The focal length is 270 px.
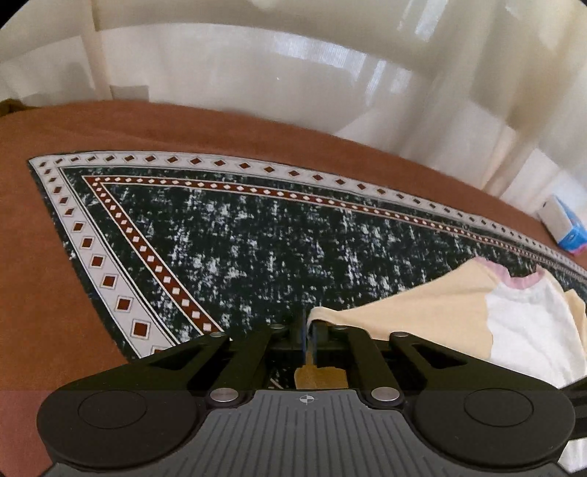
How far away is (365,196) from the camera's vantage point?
25.8 centimetres

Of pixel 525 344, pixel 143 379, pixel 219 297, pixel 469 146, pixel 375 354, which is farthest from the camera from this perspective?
pixel 469 146

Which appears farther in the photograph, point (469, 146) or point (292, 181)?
point (469, 146)

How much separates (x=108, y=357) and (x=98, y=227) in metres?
0.098

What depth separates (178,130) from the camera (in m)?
0.258

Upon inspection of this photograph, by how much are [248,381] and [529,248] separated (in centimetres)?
42.6

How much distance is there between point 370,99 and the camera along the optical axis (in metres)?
0.295

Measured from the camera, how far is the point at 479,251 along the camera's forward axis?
0.263 metres

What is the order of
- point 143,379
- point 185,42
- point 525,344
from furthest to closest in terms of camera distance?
point 185,42 → point 525,344 → point 143,379

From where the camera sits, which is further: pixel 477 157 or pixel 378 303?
pixel 477 157

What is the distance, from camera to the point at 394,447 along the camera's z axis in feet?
0.138

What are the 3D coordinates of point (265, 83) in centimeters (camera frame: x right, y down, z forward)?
(-4.8, -20.0, 28.9)

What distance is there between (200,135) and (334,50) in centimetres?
17.4

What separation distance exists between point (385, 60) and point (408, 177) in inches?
5.73

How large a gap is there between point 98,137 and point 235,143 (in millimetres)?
162

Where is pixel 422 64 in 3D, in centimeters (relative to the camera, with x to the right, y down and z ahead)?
(13.5, -21.3, 24.5)

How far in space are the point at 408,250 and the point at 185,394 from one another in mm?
214

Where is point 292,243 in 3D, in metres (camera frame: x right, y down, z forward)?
(-0.009, -0.005, 0.203)

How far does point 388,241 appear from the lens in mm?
230

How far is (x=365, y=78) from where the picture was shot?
0.894ft

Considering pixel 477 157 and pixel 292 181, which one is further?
pixel 477 157

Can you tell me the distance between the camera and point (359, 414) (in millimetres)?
53

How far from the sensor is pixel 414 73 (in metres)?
0.256
